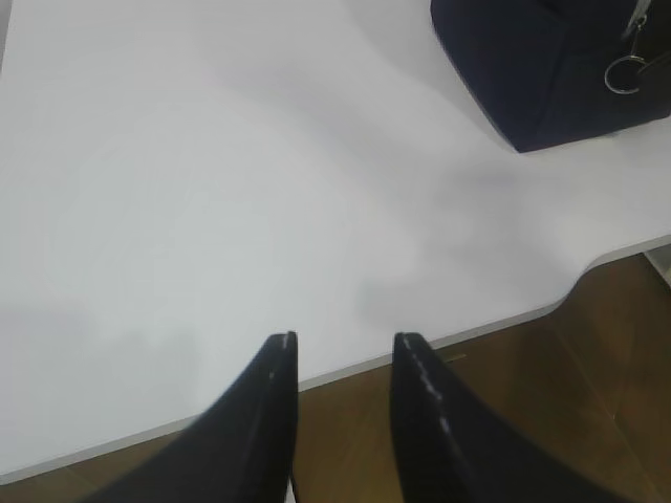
Q1. i need the depth for the surface at 260,343
A1. 0.373 m

Q2. Depth reading at the surface at 223,361?
A2. 0.365 m

Q3. How far into the scene is the surface at 385,439, counting from the camera?
A3. 1.082 m

